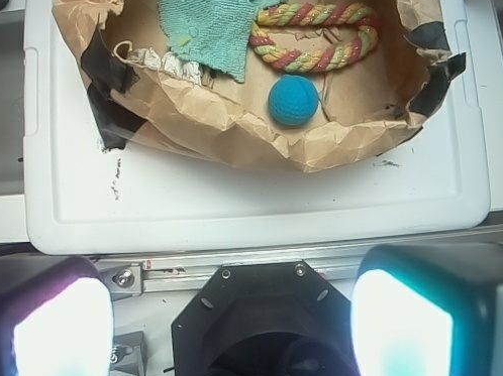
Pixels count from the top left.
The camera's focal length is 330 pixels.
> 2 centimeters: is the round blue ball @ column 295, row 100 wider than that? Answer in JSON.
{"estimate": true}
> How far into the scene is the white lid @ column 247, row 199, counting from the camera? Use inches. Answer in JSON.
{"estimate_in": 11.1}
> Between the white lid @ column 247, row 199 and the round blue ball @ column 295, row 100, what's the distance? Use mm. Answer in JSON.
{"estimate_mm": 90}
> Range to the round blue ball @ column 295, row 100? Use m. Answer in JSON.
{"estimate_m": 0.264}
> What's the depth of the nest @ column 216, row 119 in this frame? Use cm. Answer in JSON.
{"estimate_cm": 18.6}
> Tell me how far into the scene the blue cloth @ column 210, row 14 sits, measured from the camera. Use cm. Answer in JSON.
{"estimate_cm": 28.4}
